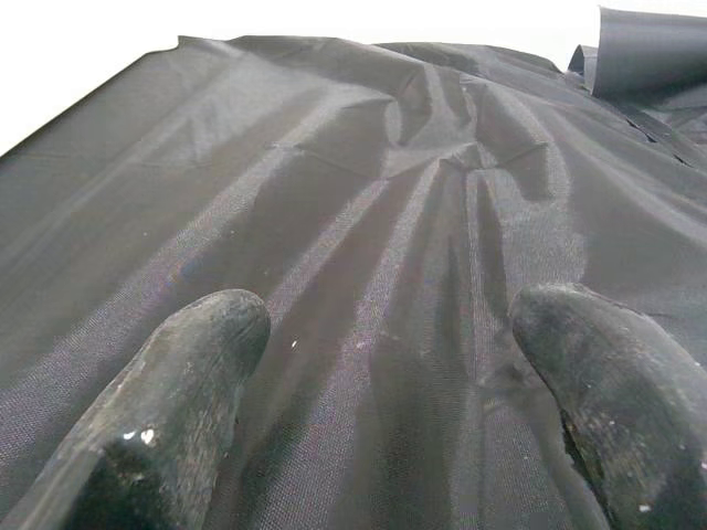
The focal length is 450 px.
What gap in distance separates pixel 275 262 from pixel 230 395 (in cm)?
8.5

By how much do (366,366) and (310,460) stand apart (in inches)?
1.21

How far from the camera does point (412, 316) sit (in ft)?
0.466

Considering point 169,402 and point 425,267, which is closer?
point 169,402

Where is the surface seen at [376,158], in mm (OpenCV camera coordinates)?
(12, -50, 219)

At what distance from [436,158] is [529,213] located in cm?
5.9

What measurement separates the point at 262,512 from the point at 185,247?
92mm

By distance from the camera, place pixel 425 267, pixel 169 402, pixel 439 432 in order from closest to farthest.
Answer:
pixel 169 402 < pixel 439 432 < pixel 425 267

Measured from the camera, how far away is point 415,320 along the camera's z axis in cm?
14.1

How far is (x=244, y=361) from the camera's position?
8.4 cm

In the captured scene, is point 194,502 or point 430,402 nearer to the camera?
point 194,502

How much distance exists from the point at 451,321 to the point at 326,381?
1.76 inches

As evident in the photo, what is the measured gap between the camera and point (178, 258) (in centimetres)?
15.1

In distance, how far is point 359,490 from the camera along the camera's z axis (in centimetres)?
10.2

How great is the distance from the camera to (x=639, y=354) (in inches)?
2.55

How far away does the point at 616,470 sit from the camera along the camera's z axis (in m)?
0.065

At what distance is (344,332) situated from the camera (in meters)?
0.137

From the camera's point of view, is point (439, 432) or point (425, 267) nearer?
point (439, 432)

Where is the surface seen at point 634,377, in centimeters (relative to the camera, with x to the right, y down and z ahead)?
(4.1, 1.7, 6.4)

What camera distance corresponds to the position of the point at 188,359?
68mm

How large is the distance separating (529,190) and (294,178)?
0.329ft

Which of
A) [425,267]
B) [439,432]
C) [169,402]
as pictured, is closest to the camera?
[169,402]

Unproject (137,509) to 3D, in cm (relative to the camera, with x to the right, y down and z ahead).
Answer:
(-2.7, 3.1, 5.6)
